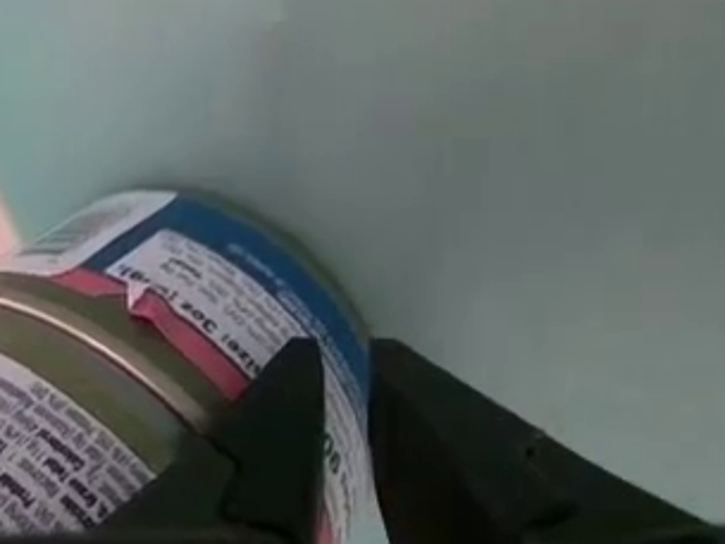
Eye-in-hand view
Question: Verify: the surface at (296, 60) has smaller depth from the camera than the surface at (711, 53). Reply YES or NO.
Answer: NO

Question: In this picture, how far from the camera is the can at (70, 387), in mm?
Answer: 100

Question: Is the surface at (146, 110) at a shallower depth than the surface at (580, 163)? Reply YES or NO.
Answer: NO

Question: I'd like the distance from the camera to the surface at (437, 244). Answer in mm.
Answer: 129

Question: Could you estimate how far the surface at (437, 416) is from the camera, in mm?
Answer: 82

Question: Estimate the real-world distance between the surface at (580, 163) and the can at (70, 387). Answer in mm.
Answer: 77

